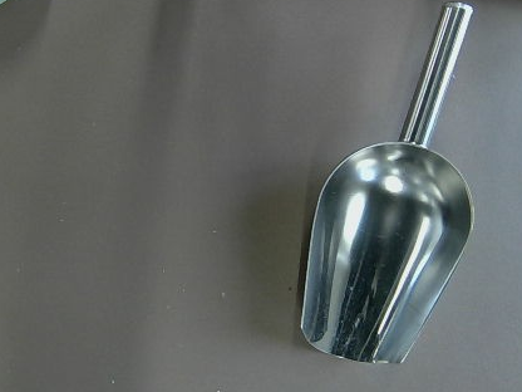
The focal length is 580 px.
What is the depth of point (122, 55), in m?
0.41
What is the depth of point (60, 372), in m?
0.39
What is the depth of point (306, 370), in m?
0.39
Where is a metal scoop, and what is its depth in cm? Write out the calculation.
Position in the image: (393, 217)
Edge pixels: (347, 158), (472, 210)
Span in the image = √((472 - 347)² + (210 - 158)²) = 135 px
Real span ≈ 8.4 cm
Distance from the camera = focal length × real span / span in the image = 580 × 8.4 / 135 = 36.1 cm
